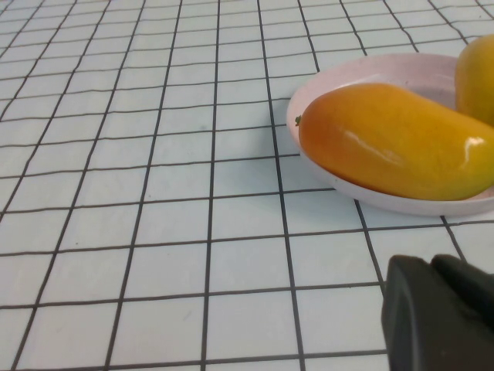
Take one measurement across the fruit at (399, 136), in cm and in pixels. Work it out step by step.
True size ≈ 6.5 cm
Opposite edges: (383, 191), (412, 92)
Size in the image = √((412 - 383)² + (191 - 92)²) = 103 px
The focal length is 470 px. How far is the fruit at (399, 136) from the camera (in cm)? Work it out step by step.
Depth = focal length · true size / size in the image = 470 · 6.5 / 103 = 29.7 cm
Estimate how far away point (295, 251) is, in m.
0.27
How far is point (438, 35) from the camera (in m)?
0.45
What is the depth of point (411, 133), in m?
0.27
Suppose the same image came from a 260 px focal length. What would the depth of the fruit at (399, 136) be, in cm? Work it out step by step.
Depth = focal length · true size / size in the image = 260 · 6.5 / 103 = 16.4 cm
